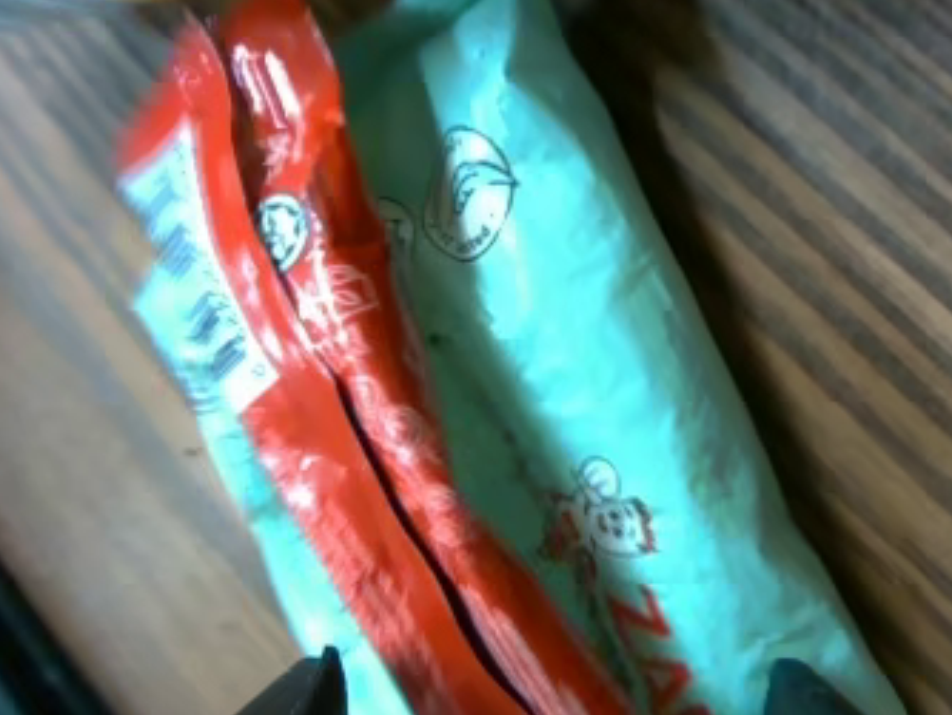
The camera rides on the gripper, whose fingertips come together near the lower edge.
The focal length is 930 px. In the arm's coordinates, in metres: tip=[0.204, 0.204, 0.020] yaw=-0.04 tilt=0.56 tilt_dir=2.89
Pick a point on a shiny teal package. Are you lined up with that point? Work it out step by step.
Shiny teal package: pixel (602, 440)
Spot straight below the gripper: (550, 704)
Gap right in the image ≈ 0.000 m
Gap up in the image ≈ 0.026 m
Image right, in the arm's axes = (cos(yaw), sin(yaw)) = (cos(-0.04), sin(-0.04)) = (0.999, -0.040)
Image up, in the arm's axes = (-sin(yaw), cos(yaw)) = (0.040, 0.999)
Move = gap right × image right + gap up × image up = 0.000 × (0.999, -0.040) + 0.026 × (0.040, 0.999) = (0.001, 0.026) m
Goal = tip + move = (0.204, 0.204) + (0.001, 0.026) = (0.205, 0.230) m
Length of the move = √(0.001² + 0.026²) = 0.026 m
Lined up (within 0.02 m)? 0.026 ≥ 0.02, so no
